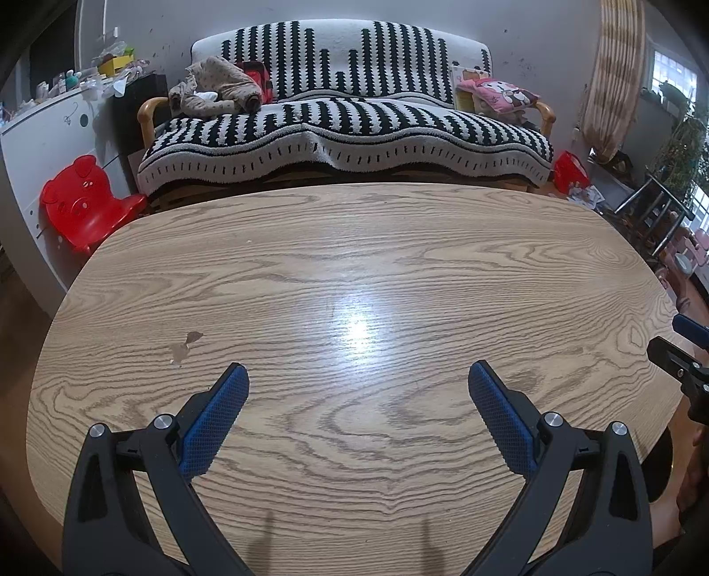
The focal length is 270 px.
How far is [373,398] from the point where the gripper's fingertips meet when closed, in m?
0.091

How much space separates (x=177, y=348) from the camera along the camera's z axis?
0.722 ft

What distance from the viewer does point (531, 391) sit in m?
0.202

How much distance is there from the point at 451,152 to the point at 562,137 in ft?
5.657

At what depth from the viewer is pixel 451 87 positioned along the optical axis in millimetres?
1066

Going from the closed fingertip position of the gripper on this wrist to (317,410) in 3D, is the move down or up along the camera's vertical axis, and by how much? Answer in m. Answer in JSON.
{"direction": "down", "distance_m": 0.060}

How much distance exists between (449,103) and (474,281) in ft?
4.252

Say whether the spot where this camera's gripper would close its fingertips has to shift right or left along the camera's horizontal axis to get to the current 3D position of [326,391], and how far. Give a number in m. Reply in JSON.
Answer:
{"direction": "left", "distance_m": 0.023}

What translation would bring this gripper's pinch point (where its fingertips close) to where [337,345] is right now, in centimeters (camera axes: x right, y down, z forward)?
(-1.5, 1.6, 10.6)

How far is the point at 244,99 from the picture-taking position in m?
0.737

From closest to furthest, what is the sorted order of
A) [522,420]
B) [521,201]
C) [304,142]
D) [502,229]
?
[522,420], [502,229], [521,201], [304,142]

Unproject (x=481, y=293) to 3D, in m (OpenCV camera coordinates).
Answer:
(0.142, 0.007, 0.284)

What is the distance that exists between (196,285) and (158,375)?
117mm

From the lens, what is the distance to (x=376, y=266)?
30.7 cm

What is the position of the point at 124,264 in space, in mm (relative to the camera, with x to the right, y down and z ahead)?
(-348, -34, 299)

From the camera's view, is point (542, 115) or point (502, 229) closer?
point (502, 229)

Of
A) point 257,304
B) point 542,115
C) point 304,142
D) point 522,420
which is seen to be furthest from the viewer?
point 542,115

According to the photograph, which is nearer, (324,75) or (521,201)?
(521,201)

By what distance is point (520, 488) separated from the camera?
14.1 cm

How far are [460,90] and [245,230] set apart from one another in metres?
1.344

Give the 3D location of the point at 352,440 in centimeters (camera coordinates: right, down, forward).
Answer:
(-0.2, 11.3, 17.9)

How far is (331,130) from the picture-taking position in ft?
2.427

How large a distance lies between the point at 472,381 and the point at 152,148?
1073mm

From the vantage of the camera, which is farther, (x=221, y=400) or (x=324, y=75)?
(x=324, y=75)

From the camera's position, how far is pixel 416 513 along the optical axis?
13.8cm

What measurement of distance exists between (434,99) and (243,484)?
59.80 inches

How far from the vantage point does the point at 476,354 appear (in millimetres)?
231
